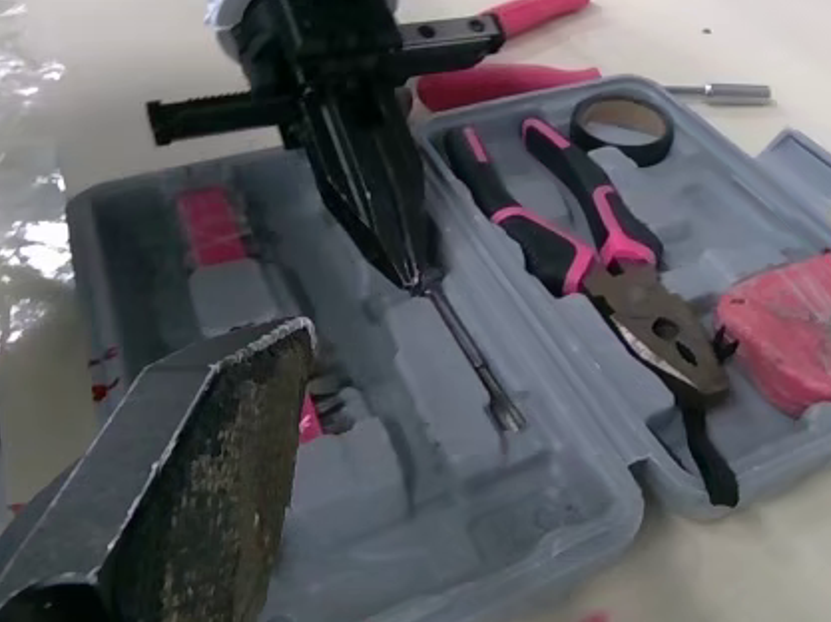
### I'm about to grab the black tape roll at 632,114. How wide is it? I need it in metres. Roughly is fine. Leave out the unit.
0.04

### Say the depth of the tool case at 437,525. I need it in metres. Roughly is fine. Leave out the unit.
0.20

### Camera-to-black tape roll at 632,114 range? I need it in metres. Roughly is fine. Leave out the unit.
0.34

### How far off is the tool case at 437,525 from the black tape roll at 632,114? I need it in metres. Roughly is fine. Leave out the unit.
0.21

